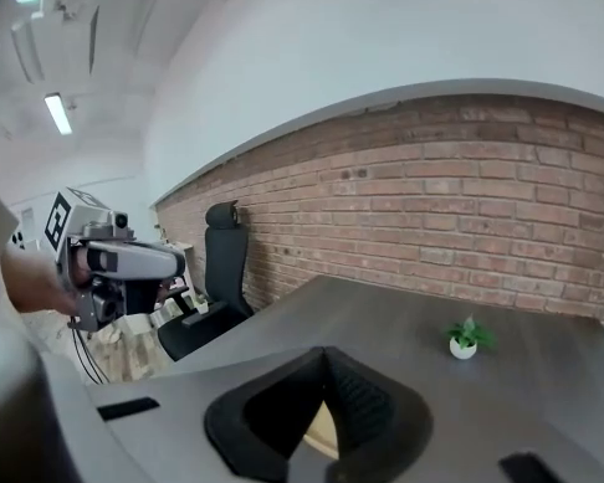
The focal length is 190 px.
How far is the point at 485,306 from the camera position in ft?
1.406

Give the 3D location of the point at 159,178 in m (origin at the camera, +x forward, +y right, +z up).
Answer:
(2.166, -1.877, 0.843)

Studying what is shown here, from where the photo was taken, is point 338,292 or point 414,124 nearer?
point 414,124

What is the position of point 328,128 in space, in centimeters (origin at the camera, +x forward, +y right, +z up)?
(71.3, 10.0, 46.8)

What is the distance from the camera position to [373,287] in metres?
0.694

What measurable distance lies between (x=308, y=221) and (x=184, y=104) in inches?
61.47

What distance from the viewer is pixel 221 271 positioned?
3.713 feet

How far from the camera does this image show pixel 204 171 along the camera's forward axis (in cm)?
136.9

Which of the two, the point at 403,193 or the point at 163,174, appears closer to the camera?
the point at 403,193

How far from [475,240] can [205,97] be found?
1642mm

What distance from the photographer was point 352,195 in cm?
71.1

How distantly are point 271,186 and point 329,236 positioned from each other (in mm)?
435

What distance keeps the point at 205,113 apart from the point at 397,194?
1.279 metres

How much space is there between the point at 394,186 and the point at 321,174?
1.046 feet

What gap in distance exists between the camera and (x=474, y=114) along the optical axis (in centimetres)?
36.9

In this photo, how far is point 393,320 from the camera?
1.576 feet

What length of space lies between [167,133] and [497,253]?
2772 millimetres

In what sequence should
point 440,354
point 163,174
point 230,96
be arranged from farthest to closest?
point 163,174 > point 230,96 > point 440,354

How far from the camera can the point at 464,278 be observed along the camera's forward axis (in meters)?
0.486

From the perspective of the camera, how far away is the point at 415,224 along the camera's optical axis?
1.879 ft

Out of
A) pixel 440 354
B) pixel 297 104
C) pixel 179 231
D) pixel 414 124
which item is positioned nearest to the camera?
pixel 440 354

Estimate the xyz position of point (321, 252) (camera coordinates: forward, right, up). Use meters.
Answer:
(0.872, 0.089, -0.052)

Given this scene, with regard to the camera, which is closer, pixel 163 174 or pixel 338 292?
pixel 338 292
